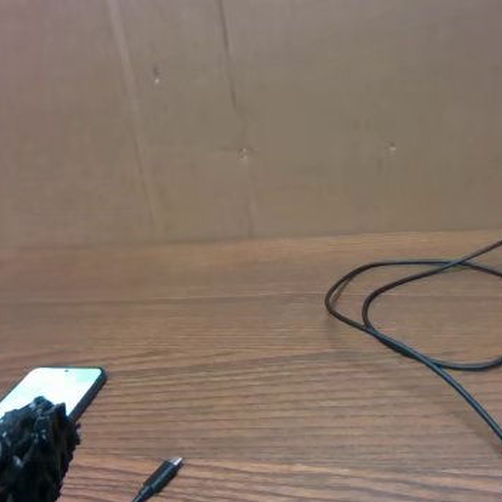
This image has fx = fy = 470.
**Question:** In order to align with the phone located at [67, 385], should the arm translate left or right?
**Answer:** Going by the photo, left.

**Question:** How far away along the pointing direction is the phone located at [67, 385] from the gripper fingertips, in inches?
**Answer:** About 9.3 inches, forward only.

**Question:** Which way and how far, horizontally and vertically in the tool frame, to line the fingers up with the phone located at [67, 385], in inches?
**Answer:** It's 7.8 inches to the left and 7.5 inches down.

